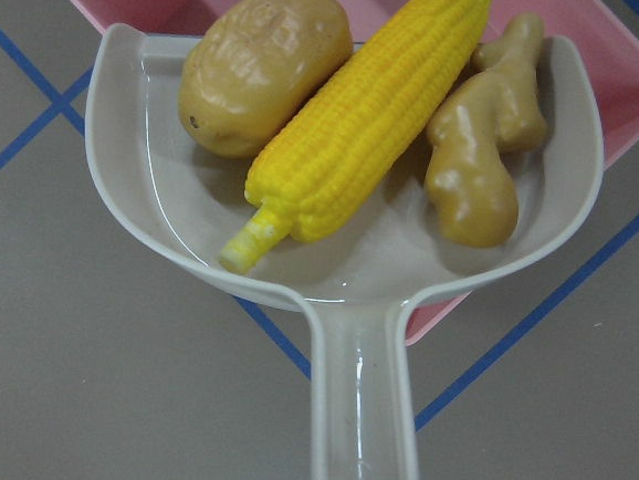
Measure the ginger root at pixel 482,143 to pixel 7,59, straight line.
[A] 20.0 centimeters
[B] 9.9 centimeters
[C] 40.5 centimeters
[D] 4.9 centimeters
C

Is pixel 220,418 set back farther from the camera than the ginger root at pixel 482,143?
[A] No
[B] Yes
B

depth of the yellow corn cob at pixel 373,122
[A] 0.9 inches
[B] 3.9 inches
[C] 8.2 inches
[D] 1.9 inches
C

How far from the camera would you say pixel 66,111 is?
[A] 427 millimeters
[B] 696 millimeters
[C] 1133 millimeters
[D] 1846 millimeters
A

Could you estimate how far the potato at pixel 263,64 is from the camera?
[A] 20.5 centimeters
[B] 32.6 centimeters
A

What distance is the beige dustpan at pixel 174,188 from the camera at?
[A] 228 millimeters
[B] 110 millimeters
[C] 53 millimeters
A

